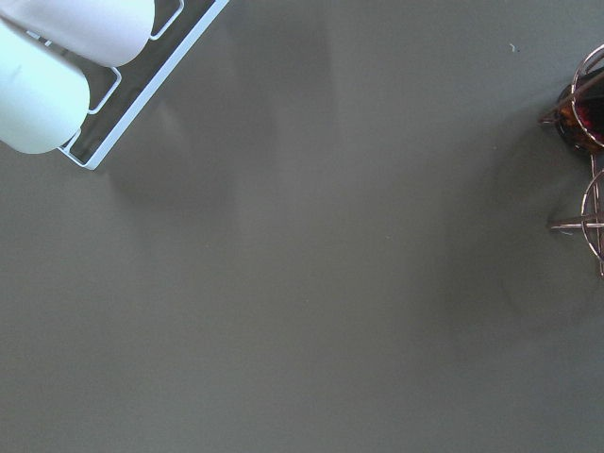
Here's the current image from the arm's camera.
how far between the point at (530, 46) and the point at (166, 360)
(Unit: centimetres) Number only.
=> 41.4
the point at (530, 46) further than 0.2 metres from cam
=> yes
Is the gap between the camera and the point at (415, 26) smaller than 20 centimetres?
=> no
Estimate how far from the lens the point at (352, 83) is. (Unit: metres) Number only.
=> 0.387
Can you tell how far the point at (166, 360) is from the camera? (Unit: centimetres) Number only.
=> 37.7
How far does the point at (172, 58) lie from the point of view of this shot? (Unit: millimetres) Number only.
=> 397
